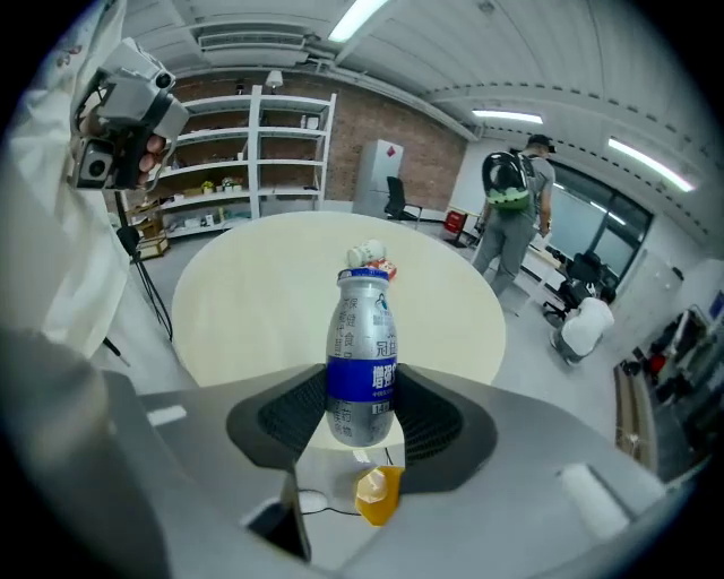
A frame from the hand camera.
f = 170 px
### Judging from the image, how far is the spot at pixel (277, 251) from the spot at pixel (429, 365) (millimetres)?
479 millimetres

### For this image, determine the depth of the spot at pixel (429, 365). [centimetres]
25.5 centimetres

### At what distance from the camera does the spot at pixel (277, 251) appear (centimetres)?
47.3 centimetres

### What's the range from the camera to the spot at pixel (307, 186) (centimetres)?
273.2 centimetres

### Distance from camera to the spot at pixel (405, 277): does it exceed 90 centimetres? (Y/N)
N

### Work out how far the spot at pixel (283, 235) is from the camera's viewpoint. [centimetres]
56.5 centimetres

